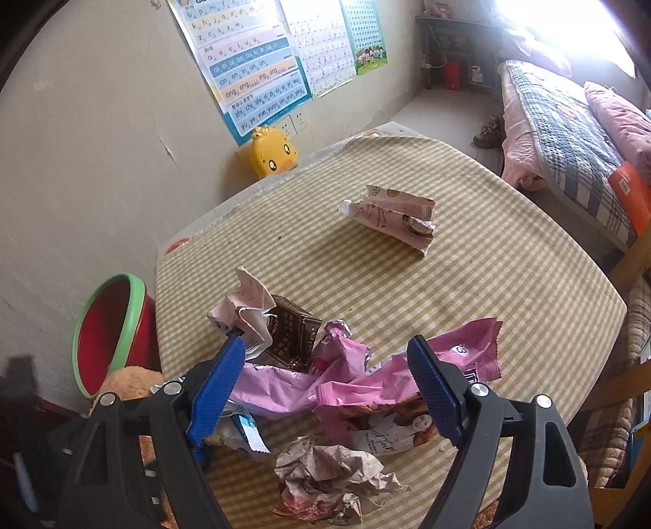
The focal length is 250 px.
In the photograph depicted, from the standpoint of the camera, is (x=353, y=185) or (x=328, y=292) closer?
(x=328, y=292)

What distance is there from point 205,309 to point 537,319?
0.381 metres

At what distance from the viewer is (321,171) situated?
38.2 cm

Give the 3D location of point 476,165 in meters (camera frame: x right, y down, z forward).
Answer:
(0.236, -0.170, 0.312)

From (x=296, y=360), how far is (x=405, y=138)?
0.392 m

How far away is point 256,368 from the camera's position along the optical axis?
0.607ft

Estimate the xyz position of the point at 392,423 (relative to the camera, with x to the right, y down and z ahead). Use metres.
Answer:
(0.047, 0.106, 0.150)

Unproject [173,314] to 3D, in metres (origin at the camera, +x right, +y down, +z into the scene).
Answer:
(-0.210, 0.056, 0.296)

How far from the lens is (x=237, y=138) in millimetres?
657

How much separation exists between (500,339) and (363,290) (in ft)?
0.486

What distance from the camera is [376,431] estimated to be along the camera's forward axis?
0.498ft

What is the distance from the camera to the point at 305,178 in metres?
0.382

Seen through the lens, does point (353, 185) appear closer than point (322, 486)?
No

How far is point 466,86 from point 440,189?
7.510ft

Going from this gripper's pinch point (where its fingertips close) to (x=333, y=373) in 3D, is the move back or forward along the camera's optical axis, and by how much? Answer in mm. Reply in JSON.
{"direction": "forward", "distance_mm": 58}

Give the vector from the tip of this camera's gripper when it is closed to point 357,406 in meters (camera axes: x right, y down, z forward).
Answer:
(0.019, 0.049, 0.016)

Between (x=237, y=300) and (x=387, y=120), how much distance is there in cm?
160.1

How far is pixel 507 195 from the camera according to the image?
27.0cm

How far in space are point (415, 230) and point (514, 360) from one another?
16.8 centimetres

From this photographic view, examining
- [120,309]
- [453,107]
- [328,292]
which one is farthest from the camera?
[453,107]

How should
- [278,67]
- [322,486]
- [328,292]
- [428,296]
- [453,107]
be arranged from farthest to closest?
[453,107] → [278,67] → [328,292] → [428,296] → [322,486]

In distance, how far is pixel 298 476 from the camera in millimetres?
121

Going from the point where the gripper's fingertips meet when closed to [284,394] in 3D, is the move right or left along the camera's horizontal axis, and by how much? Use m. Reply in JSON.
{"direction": "left", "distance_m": 0.035}

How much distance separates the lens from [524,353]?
171mm

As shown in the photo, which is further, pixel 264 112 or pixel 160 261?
pixel 264 112

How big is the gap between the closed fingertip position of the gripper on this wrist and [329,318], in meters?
0.115

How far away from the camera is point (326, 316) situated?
9.69 inches
